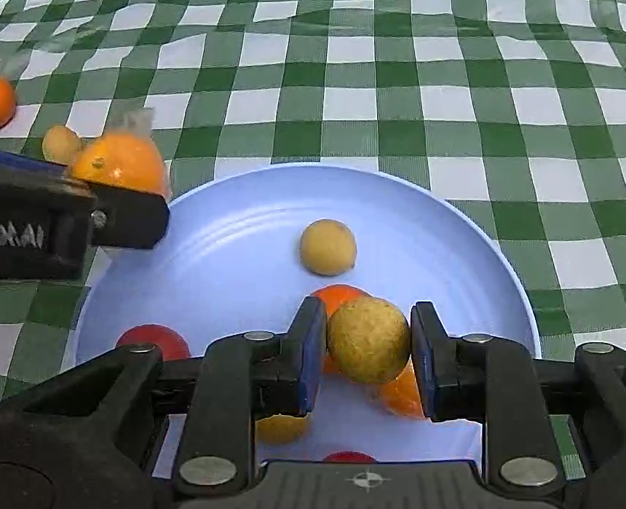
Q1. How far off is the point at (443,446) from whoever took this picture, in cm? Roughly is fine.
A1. Approximately 22cm

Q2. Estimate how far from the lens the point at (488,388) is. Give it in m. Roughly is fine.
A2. Approximately 0.08m

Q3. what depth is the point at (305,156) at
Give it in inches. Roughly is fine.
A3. Approximately 12in

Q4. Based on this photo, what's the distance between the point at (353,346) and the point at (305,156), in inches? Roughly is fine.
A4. Approximately 8in

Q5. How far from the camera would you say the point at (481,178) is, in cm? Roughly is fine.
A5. Approximately 30cm

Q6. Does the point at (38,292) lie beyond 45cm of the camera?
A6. No

